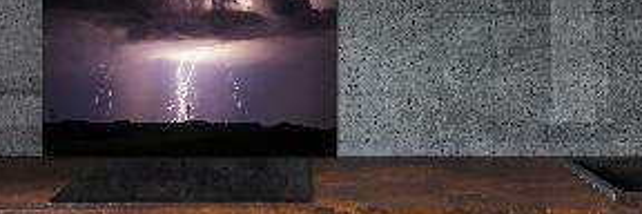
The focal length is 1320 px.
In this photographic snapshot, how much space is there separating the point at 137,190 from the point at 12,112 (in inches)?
26.4

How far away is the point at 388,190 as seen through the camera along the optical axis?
2599 mm

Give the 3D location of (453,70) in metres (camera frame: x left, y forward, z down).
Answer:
(-0.31, 3.12, -0.09)

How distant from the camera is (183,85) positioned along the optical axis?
10.2 ft

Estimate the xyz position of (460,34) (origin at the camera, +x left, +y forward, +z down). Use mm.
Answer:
(-329, 3114, -171)

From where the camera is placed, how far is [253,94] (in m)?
3.12

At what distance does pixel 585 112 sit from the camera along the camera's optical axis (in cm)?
313

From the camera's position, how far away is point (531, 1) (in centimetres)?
311

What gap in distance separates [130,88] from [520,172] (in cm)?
94

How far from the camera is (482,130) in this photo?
3.14 metres

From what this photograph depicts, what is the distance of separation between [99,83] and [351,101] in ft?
1.96

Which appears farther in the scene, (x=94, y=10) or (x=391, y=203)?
(x=94, y=10)

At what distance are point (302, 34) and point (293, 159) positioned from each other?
296 millimetres

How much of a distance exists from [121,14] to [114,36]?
2.2 inches

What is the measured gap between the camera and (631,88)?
10.3 feet

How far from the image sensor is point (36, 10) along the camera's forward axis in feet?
10.2

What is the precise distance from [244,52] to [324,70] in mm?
194

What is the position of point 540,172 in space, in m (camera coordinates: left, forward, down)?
(-0.47, 2.85, 0.14)

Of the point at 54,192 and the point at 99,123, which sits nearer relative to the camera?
the point at 54,192

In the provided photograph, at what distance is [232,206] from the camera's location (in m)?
2.40

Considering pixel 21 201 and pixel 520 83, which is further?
pixel 520 83
